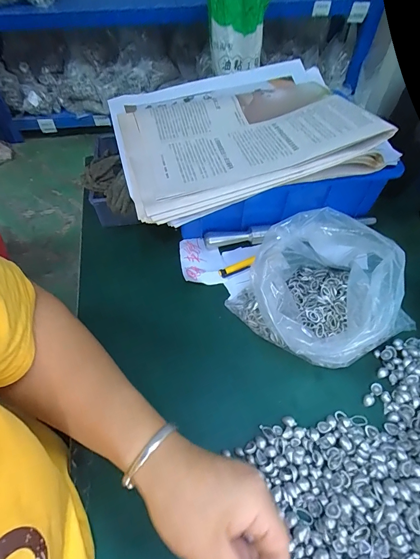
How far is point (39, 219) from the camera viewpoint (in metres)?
1.656

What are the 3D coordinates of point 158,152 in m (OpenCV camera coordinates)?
(-0.062, -0.154, 0.388)

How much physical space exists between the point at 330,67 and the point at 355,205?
1531 millimetres

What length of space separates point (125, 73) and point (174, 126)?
171.6 cm

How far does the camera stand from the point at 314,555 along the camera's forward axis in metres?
0.250

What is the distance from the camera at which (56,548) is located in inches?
7.33

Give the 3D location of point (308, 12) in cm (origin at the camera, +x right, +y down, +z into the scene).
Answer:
(43.1, -117.5, 141.2)

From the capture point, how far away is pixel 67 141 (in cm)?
227.0

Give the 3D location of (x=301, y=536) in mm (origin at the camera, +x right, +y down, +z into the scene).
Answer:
(72, 202, 251)

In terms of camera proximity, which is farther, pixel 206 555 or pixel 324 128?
pixel 324 128

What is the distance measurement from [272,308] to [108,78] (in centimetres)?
211.4

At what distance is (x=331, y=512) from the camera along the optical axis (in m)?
0.260

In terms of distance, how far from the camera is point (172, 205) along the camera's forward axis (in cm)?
33.0

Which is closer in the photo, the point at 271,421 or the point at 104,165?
the point at 271,421

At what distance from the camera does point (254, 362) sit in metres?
0.353

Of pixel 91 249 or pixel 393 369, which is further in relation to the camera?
pixel 91 249

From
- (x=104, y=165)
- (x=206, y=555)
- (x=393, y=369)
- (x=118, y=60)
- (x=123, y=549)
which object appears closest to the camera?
(x=206, y=555)

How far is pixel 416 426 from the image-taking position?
0.297 metres

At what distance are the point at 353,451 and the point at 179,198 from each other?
290mm

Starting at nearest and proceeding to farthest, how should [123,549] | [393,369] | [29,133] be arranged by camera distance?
[123,549] < [393,369] < [29,133]

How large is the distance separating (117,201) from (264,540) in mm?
340

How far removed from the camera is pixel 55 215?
5.398 ft
